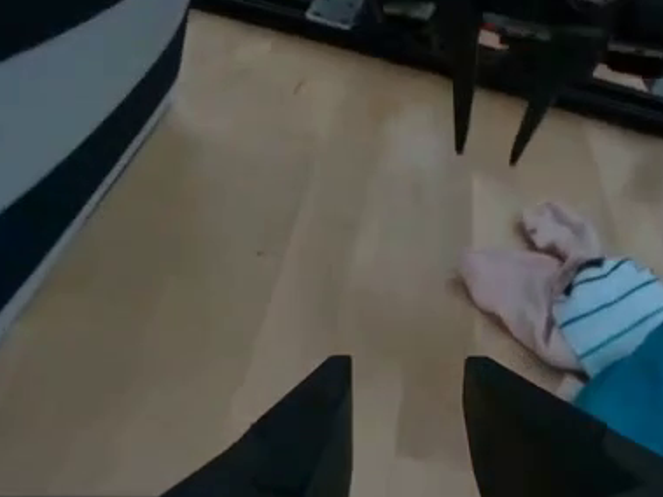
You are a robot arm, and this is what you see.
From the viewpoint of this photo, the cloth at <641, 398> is 0.297 metres away.
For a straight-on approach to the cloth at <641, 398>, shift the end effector 0.137 metres right and 0.101 metres down.
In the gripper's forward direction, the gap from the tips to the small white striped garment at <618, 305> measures 0.241 metres.
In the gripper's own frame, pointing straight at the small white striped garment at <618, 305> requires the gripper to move down.
